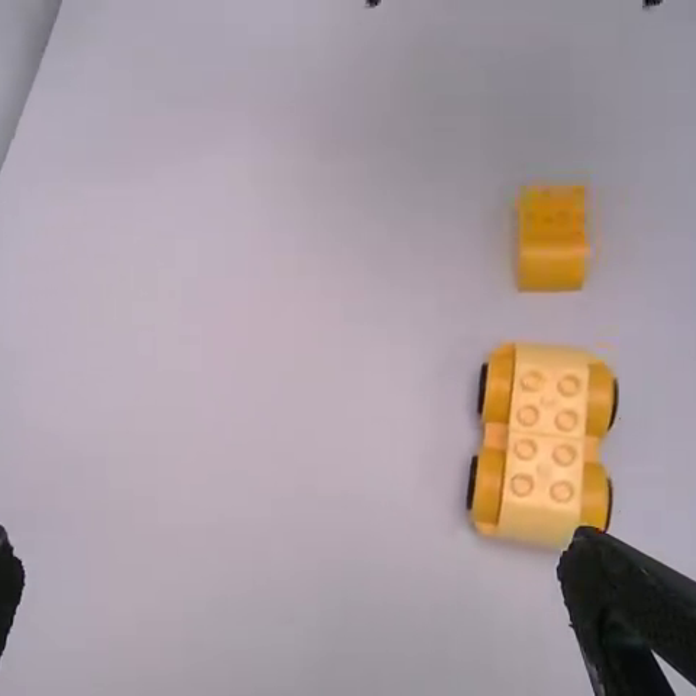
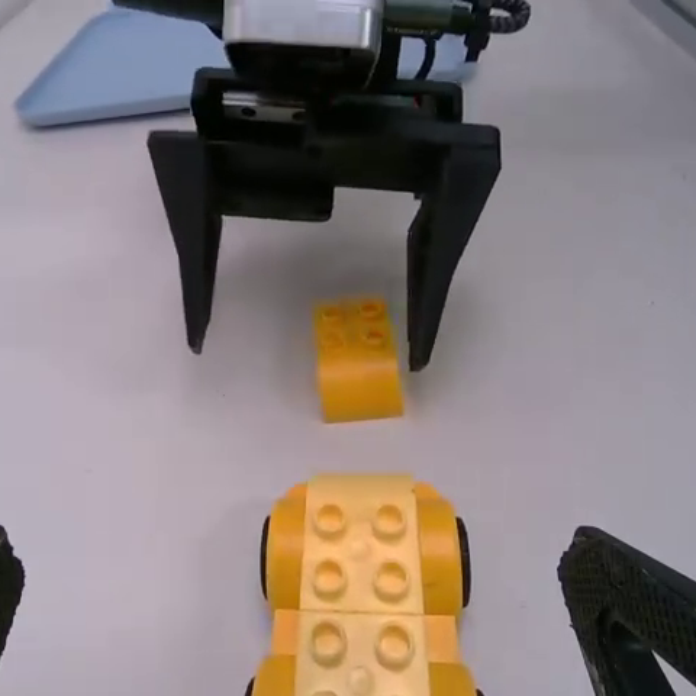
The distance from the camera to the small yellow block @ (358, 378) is 22.0 centimeters.
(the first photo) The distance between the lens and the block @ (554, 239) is 29.2 centimeters.
